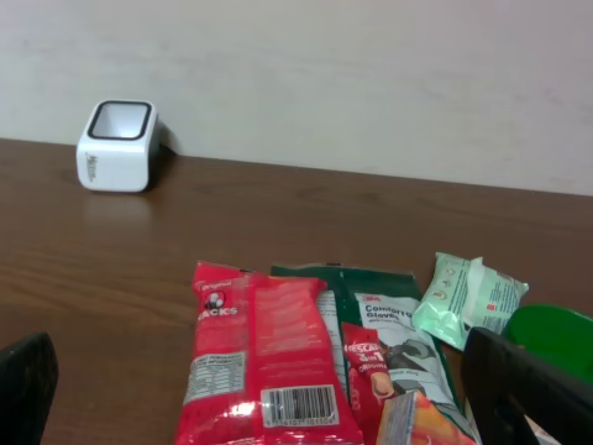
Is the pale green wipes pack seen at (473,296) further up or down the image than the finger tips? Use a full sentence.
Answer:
In the image, the pale green wipes pack seen at (473,296) appears further up.
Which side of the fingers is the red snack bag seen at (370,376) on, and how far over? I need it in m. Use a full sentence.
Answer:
Lining my fingers up with the red snack bag seen at (370,376) takes a sideways move of 0.076 m to the right.
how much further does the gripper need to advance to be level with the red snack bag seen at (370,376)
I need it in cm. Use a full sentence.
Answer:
The approach depth from the fingertips to the red snack bag seen at (370,376) is about 12.8 cm.
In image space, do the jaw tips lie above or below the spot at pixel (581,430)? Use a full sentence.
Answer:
In the camera image, the jaw tips are above the spot at pixel (581,430).
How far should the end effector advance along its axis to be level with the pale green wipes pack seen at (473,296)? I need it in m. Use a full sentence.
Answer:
The forward distance from the fingertips along the tool axis to the pale green wipes pack seen at (473,296) is 0.210 m.
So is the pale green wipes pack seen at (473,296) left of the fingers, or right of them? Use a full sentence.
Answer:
To bring the tool in line with the pale green wipes pack seen at (473,296), nudge it right.
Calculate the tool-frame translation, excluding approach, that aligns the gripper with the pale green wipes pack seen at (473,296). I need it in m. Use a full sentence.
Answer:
Aligning the claw with the pale green wipes pack seen at (473,296) in the tool frame takes 0.184 m to the right and 0.127 m down.
